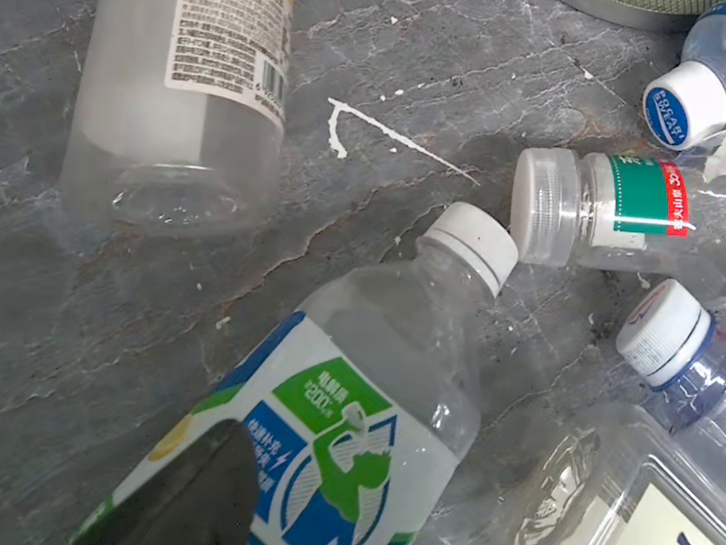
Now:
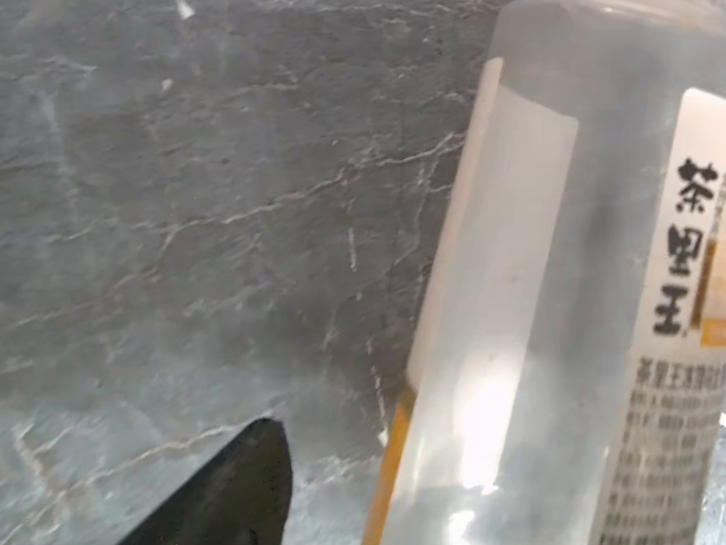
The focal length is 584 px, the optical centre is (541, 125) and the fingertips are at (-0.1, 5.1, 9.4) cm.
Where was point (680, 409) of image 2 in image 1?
out of view
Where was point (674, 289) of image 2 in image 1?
out of view
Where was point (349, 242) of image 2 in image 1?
[74, 57]
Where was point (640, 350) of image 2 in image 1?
out of view
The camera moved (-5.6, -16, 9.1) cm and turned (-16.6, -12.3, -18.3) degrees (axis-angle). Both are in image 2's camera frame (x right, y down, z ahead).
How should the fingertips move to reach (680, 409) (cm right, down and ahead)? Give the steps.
In image 1: out of view, so can't triangulate
Depth by eye ≈ 8.6 cm
Right of the camera ≈ 2.1 cm
Down from the camera ≈ 3.9 cm
Offset = (right, down, depth) − fingertips = (2.1, 3.9, 8.6) − (-0.1, 5.1, 9.4) = (2.2, -1.2, -0.8) cm
Is that point where the fingertips would close? maybe
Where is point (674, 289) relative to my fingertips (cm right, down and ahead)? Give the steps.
In image 1: out of view, so can't triangulate
Depth by eye ≈ 8.7 cm
Right of the camera = (x − centre x) × depth / focal length = (674 − 541) × 8.7 / 584 = 2.0 cm
Down from the camera = (y − centre y) × depth / focal length = (289 − 125) × 8.7 / 584 = 2.4 cm
Offset = (right, down, depth) − fingertips = (2.0, 2.4, 8.7) − (-0.1, 5.1, 9.4) = (2.1, -2.7, -0.7) cm
Is that point where the fingertips would close? no
